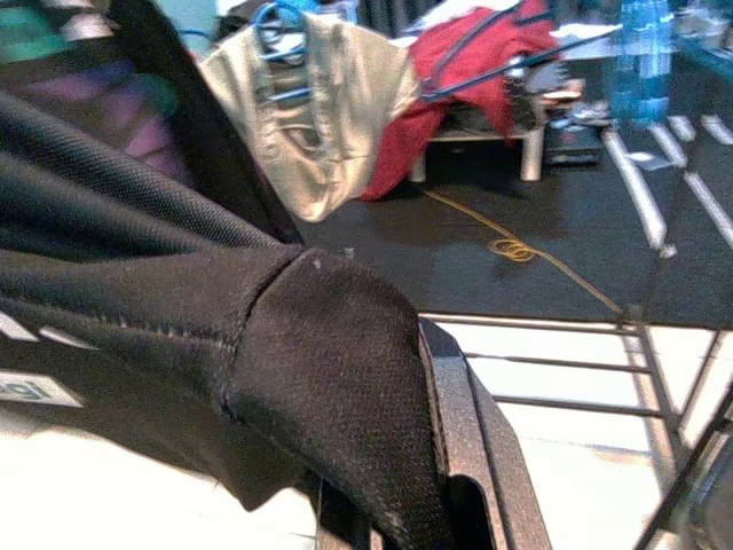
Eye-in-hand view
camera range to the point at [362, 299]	8.6 centimetres
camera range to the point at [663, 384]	93.2 centimetres
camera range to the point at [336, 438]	6.5 centimetres
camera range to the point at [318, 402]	6.8 centimetres
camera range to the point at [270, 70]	66.1 centimetres
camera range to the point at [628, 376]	95.3 centimetres
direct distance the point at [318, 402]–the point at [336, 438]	0.6 centimetres
